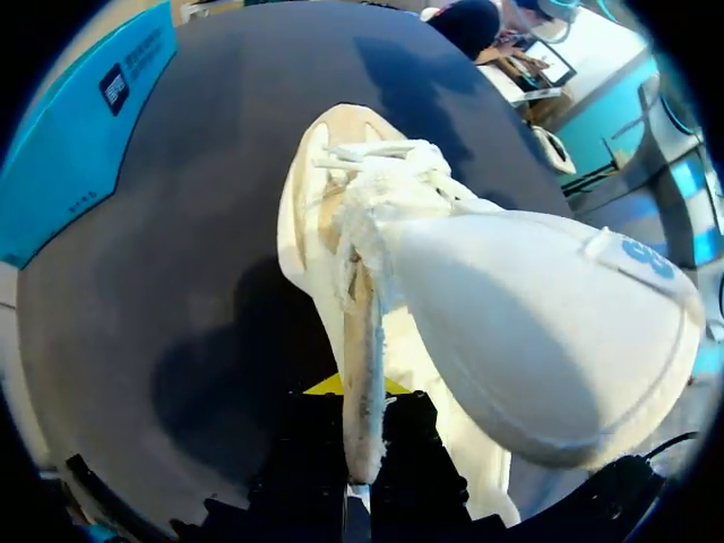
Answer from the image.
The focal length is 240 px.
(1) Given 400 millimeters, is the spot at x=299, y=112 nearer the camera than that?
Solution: Yep.
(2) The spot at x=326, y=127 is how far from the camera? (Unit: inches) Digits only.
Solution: 4.6
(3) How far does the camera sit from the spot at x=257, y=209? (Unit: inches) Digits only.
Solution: 6.5
